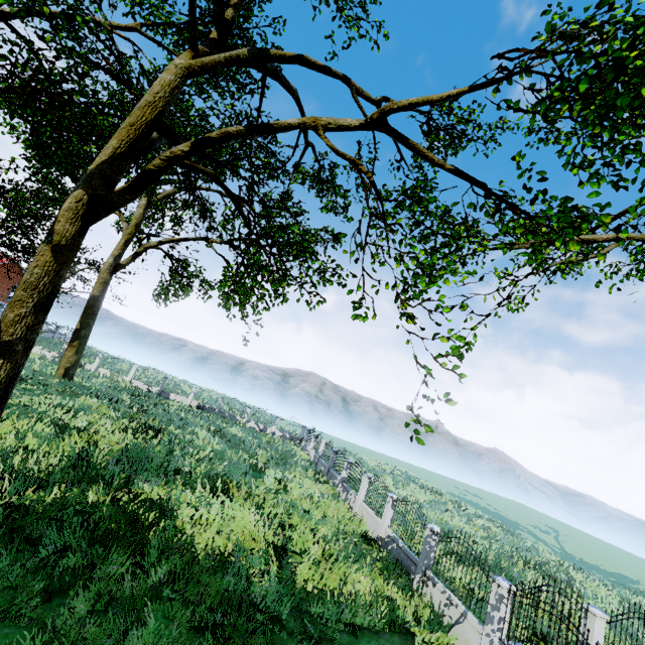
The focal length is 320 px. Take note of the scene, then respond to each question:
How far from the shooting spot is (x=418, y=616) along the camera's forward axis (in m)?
9.75

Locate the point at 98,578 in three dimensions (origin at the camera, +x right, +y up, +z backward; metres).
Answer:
(-4.65, -5.32, -6.69)

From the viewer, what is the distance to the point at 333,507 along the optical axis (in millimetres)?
17562

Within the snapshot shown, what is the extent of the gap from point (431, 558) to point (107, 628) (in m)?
9.97

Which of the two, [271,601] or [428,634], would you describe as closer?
[271,601]

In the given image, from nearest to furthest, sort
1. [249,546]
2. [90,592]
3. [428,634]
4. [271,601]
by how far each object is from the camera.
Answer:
[90,592], [271,601], [428,634], [249,546]

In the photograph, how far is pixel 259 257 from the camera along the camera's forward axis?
41.5 feet

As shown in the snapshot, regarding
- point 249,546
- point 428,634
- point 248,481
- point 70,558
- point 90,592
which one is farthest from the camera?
point 248,481

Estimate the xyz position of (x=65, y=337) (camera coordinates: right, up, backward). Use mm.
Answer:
(-43315, -2458, -54250)

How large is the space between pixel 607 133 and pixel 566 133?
46.2 feet

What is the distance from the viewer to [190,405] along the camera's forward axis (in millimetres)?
33219

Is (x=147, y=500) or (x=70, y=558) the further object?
(x=147, y=500)

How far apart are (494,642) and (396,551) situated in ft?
17.2

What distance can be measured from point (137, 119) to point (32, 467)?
10.1 metres

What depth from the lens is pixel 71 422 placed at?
51.8ft

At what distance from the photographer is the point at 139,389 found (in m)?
32.3

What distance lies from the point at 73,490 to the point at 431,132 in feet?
72.0

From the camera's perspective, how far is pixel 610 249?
13.4m

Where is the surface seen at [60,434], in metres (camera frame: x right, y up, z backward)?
(-10.42, -4.48, -12.84)

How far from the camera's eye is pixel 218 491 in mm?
12750

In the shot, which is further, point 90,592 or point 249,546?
point 249,546

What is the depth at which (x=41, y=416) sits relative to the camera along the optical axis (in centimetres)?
1375

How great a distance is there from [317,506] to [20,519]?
38.2ft
